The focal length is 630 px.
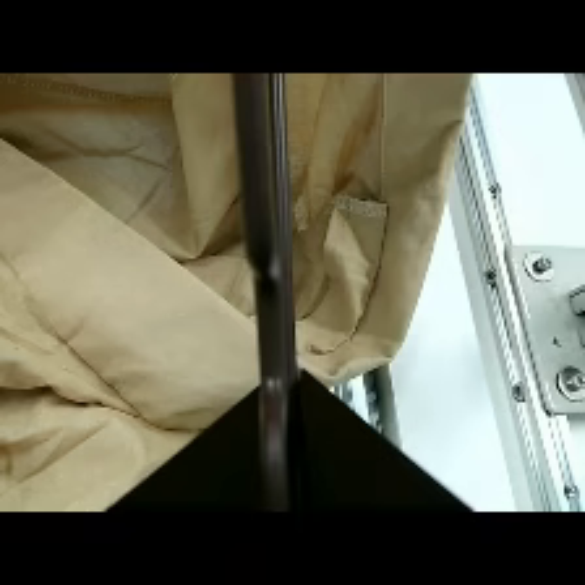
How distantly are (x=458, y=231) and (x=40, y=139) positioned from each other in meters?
0.24

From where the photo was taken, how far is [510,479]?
33.2 cm

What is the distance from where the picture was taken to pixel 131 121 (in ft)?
0.94

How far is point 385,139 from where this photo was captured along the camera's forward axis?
27.5 cm

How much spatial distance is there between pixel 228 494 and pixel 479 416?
30.0 cm

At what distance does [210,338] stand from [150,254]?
41 millimetres

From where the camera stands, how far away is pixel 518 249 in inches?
14.42

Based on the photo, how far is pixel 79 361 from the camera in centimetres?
24.7

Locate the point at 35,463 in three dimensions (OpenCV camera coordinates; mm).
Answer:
(-90, 61, 237)

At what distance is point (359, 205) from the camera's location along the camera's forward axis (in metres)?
0.30

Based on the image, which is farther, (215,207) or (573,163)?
(573,163)

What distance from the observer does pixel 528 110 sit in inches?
17.35

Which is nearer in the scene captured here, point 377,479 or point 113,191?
point 377,479

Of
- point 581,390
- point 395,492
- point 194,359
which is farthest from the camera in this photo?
point 581,390

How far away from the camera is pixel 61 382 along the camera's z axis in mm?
239

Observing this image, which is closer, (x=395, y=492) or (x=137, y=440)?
(x=395, y=492)

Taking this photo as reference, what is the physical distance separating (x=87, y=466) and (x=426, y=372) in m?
0.19

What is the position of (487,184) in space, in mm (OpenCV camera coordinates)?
(135, -75, 395)

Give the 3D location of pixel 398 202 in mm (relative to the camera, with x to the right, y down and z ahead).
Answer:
(57, -46, 285)

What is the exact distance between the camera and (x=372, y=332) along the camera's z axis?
0.29 metres

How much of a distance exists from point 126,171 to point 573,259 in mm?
263

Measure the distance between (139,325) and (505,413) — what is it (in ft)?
0.70

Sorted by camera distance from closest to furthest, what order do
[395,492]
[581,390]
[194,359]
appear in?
[395,492], [194,359], [581,390]
